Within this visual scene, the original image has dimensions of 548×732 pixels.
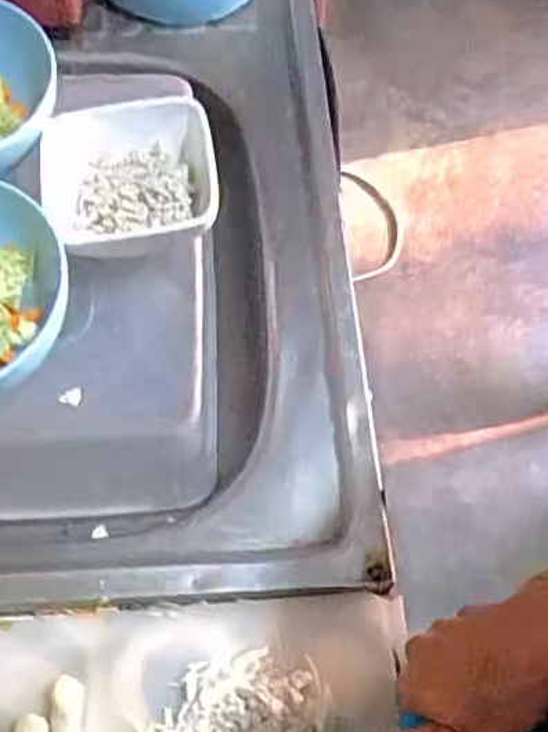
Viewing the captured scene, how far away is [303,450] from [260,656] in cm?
14.9

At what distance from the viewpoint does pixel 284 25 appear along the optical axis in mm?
681

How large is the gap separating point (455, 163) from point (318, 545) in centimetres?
138.5

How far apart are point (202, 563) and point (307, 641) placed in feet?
0.281

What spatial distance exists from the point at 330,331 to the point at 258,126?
0.620 feet

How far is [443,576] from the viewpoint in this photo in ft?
4.397

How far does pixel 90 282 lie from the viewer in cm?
55.5

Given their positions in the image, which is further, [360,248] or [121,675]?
[360,248]

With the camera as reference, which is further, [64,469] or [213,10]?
[213,10]

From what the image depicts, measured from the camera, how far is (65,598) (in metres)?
0.487

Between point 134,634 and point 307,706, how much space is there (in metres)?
0.119

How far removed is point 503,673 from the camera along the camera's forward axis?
1.319 feet

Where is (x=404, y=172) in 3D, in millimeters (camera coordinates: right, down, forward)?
(268, -393, 1708)

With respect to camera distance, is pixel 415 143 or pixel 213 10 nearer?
pixel 213 10

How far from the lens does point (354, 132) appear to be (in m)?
1.713

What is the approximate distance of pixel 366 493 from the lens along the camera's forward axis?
53.8 centimetres

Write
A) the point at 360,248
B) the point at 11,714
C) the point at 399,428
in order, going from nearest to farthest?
the point at 11,714
the point at 399,428
the point at 360,248

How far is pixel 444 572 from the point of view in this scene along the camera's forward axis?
133.5 cm

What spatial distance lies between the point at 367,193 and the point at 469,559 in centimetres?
74.1

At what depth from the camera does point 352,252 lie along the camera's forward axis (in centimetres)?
161.4

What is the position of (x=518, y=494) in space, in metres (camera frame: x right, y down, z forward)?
(0.438, 0.234, 1.414)

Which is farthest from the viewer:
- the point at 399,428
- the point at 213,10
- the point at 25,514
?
the point at 399,428

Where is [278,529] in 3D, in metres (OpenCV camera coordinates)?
(0.003, 0.112, 0.525)
